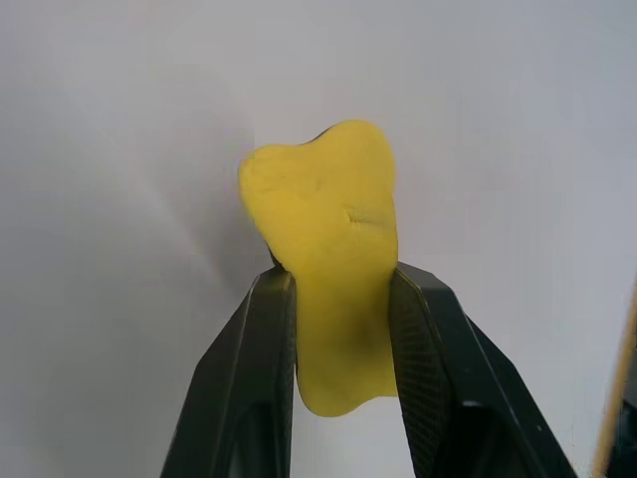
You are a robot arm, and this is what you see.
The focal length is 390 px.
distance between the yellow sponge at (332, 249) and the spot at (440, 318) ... 2.9 cm
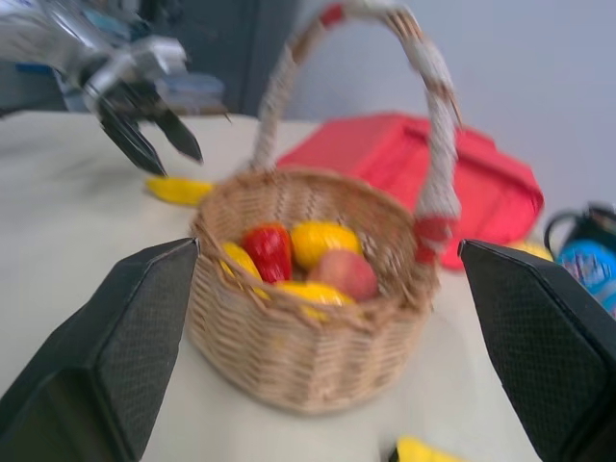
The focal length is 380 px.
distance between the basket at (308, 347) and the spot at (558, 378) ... 16.2 cm
